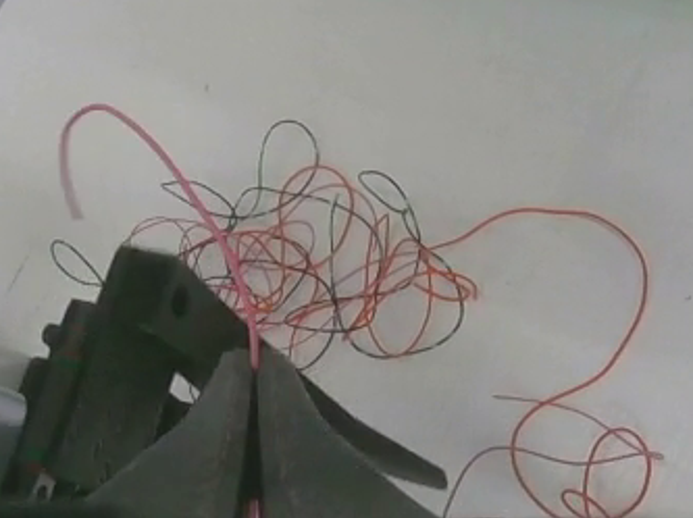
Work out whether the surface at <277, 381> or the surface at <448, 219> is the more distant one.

The surface at <448, 219> sits farther back.

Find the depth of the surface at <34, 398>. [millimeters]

Depth: 189 mm.

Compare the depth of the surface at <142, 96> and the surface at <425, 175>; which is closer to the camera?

That would be the surface at <425, 175>.

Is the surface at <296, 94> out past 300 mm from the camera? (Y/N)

Y

